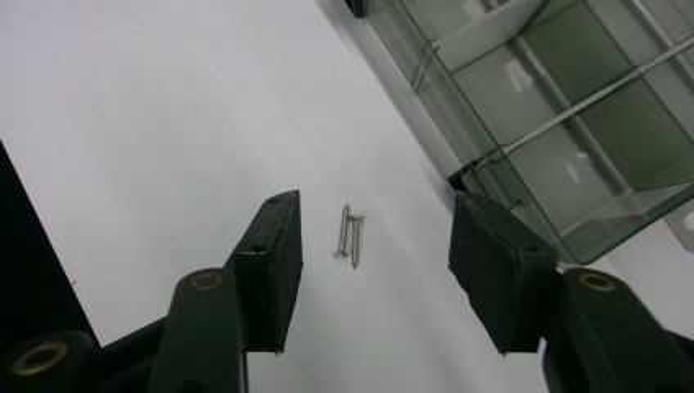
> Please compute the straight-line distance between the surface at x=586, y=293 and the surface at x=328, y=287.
About 11.5 centimeters
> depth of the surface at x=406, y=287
About 16.3 centimeters
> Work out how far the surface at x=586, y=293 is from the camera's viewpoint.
About 6.3 centimeters
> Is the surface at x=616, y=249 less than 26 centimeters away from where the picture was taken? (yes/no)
Yes
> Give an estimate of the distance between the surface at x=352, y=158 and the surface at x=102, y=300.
About 13.4 centimeters
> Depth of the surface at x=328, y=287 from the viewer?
About 16.3 centimeters
